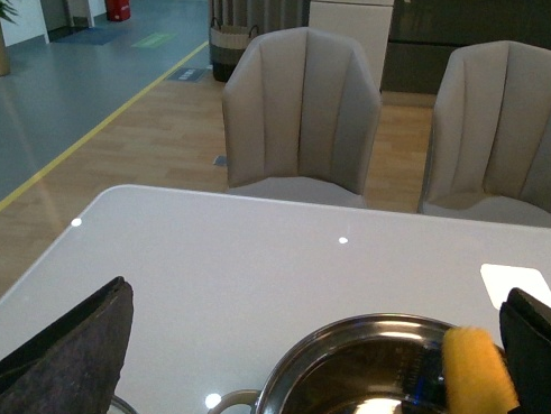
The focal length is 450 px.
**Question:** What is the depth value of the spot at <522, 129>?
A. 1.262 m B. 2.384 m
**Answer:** A

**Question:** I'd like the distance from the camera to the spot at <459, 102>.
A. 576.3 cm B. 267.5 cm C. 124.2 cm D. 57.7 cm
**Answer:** C

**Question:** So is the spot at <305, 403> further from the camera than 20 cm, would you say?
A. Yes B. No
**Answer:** A

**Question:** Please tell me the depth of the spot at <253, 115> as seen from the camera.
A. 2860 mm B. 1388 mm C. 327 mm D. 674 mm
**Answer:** B

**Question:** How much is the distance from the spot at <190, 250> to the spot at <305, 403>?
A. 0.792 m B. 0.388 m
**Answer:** B

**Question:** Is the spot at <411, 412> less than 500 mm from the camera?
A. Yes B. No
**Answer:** A

